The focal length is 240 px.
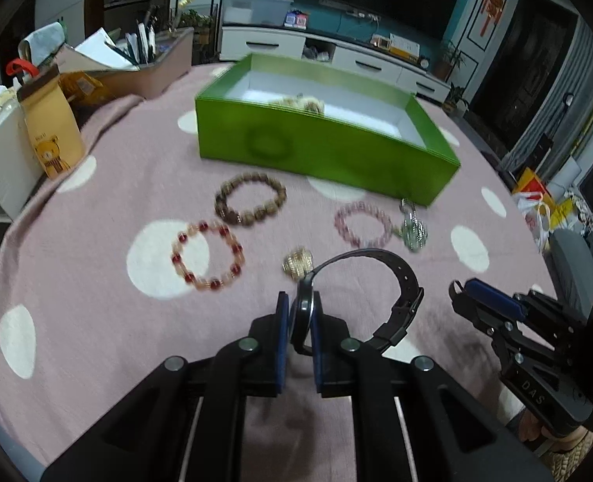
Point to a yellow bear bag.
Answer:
(49, 133)

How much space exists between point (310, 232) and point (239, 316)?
9.3cm

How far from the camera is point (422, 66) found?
1.523 metres

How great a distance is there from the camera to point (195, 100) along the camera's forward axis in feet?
0.574

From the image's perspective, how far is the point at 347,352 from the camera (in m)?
0.071

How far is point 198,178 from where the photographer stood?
0.715ft

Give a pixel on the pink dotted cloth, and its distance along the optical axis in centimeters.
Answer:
[102, 231], 16.4 centimeters

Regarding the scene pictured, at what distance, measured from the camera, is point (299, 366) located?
0.146 m

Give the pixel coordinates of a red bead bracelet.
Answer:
(209,254)

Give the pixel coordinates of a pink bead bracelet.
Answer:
[362,223]

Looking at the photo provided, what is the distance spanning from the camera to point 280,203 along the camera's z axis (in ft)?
0.701

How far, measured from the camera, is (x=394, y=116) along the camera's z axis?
1.166 feet

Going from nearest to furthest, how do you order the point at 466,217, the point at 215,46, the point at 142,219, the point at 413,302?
the point at 413,302, the point at 142,219, the point at 466,217, the point at 215,46

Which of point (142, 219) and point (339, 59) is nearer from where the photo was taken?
point (142, 219)

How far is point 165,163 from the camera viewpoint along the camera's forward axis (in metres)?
0.221

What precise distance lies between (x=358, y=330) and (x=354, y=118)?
1.067 ft

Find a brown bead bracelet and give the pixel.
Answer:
(250,201)

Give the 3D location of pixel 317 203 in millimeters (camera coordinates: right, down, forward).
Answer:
(20, -36, 228)

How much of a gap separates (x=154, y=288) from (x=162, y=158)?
0.152 meters

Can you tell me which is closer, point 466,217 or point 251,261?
point 251,261

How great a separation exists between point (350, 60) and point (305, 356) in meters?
1.976

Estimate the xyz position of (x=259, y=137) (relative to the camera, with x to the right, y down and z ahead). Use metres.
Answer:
(-0.034, -0.096, 0.208)

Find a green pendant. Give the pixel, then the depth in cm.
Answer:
[412, 231], 22.7 cm
